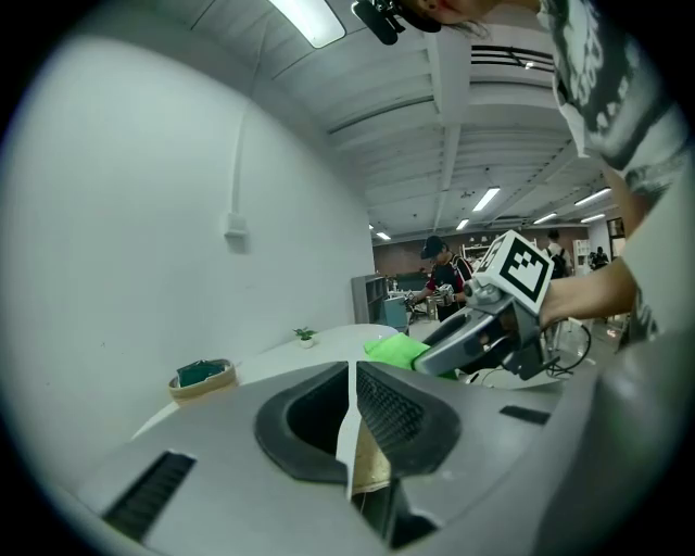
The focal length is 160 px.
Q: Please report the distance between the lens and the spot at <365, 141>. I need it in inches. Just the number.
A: 56.2
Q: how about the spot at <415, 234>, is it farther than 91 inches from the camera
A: Yes
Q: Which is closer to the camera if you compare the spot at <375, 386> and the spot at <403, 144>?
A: spot at <375, 386>
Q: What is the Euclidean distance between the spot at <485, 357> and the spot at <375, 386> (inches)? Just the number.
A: 6.1
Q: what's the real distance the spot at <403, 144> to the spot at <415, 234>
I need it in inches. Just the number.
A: 129.5
